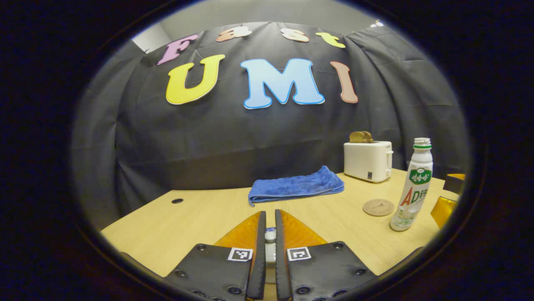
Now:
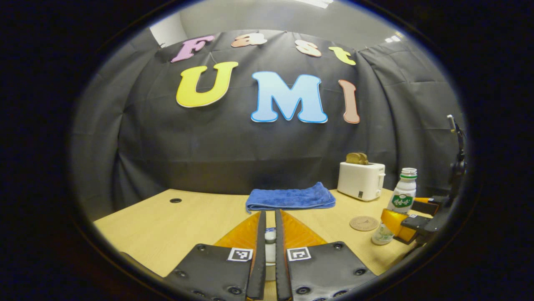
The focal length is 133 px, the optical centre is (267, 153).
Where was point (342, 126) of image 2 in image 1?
[340, 107]
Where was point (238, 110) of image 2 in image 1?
[230, 100]
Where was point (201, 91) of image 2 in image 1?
[190, 86]
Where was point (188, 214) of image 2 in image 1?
[190, 213]
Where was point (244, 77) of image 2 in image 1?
[233, 67]
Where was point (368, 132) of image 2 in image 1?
[368, 112]
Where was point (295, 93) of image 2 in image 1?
[287, 76]
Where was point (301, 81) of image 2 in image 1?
[291, 65]
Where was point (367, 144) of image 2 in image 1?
[369, 124]
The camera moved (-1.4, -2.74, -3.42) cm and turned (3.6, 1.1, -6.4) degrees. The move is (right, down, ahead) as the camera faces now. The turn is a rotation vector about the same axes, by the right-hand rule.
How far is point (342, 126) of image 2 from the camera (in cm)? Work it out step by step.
Match in image 1: (340, 107)
Lens distortion: too large to triangulate
Depth ≈ 64.6 cm
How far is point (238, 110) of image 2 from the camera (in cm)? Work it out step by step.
Match in image 1: (230, 100)
Lens distortion: too large to triangulate
Depth ≈ 61.2 cm
